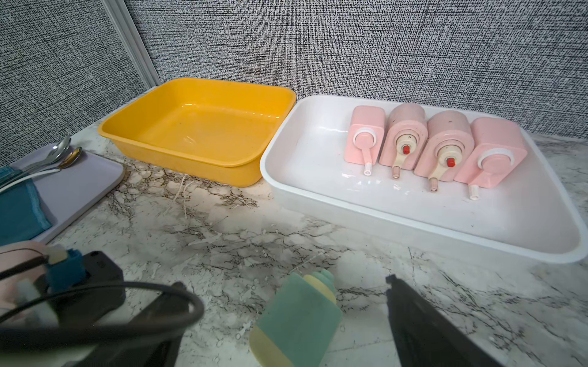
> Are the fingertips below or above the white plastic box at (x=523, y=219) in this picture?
In the picture, the fingertips are below the white plastic box at (x=523, y=219).
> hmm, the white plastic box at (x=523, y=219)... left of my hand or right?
I'd say right.
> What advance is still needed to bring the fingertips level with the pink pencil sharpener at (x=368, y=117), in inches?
Approximately 11.1 inches.
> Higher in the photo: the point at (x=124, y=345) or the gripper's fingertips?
In the photo, the gripper's fingertips appear higher than the point at (x=124, y=345).
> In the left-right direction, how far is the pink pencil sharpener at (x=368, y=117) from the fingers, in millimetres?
It's 132 millimetres to the right.
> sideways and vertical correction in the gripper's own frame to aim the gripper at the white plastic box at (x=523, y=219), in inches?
Shift 12.8 inches to the right and 3.4 inches down.
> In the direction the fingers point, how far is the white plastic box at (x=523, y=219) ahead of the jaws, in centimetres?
Around 17.0 centimetres to go.
